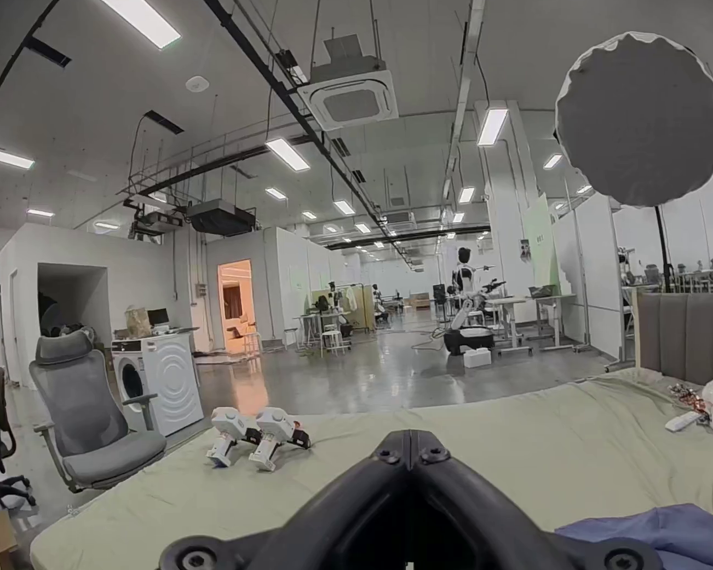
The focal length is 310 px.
**Question:** Say which is more distant from the camera: point column 281, row 139 or point column 288, row 443.
**Answer:** Point column 281, row 139.

**Question:** Say which is more distant from the camera: point column 359, row 373 or point column 355, row 202.
**Answer:** Point column 355, row 202.

**Question:** Say which is more distant from the camera: point column 365, row 303 or point column 594, row 431.
**Answer:** Point column 365, row 303.

**Question:** Tell me how far into the scene point column 302, row 483 sits, measured from the camera. Round it.
**Answer:** Roughly 0.7 m.

**Question:** Now find how far point column 594, row 431 is from point column 281, row 139. Round it.
**Answer:** Roughly 4.8 m.

**Question:** Say how far point column 359, row 373 is from point column 288, row 443. Round it.
**Answer:** Roughly 3.1 m.

